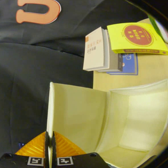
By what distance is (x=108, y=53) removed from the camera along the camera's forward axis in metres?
0.396

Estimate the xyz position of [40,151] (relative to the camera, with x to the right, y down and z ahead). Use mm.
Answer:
(-37, 81, 62)

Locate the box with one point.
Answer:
[138, 121]

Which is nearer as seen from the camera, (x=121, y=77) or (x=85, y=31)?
(x=121, y=77)

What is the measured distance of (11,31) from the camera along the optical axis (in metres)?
0.488

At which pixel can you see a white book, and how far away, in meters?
[95,48], 0.465 meters

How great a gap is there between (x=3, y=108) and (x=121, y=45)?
0.988 m

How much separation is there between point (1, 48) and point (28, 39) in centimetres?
31.7

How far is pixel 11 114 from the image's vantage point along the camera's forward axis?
58.5cm

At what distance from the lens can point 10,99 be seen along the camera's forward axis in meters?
0.601

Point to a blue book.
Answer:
[130,64]

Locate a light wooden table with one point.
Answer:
(155, 70)

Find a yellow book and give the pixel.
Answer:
[135,38]

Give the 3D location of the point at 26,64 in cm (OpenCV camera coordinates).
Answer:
(-49.2, -20.8, 68.9)

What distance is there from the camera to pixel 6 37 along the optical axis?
0.534m

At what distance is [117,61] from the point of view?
39.0 centimetres

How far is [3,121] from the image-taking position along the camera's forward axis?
530 mm

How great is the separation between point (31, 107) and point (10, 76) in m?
0.386

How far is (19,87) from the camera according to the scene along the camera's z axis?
655mm

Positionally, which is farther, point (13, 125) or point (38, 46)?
point (38, 46)

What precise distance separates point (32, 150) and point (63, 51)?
938 mm
